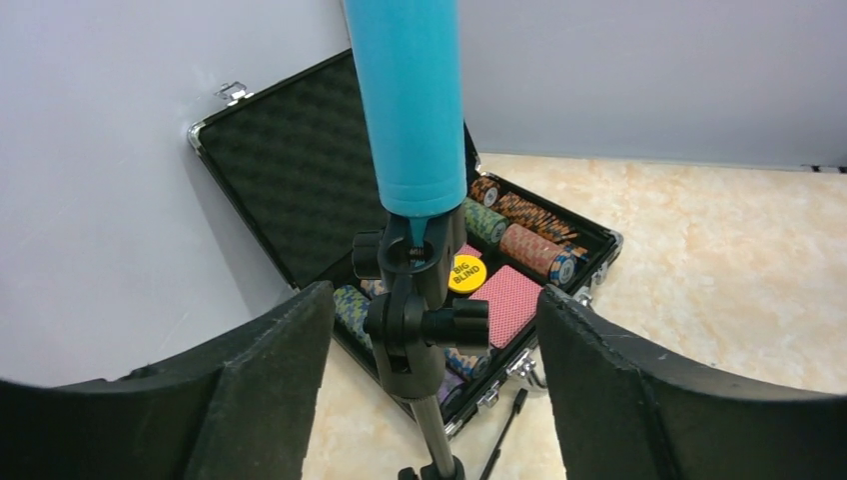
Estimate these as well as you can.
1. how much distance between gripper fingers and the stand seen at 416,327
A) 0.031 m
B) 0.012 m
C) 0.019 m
A)
